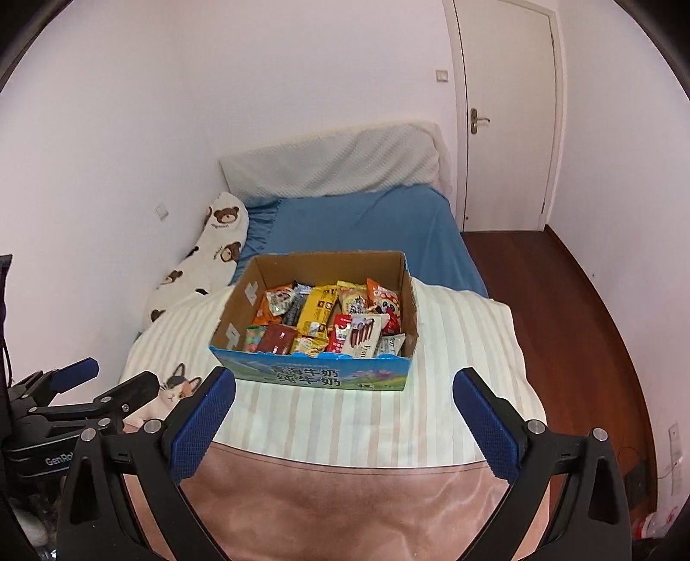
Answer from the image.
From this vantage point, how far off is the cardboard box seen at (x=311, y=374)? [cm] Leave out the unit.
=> 40.3
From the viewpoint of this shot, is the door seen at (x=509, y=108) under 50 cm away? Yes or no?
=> no
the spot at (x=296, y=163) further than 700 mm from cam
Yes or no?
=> yes
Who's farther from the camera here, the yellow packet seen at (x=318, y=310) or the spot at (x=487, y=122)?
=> spot at (x=487, y=122)
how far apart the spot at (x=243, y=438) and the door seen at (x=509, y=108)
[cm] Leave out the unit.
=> 205.1
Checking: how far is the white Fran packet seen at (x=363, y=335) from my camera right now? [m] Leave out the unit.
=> 0.437
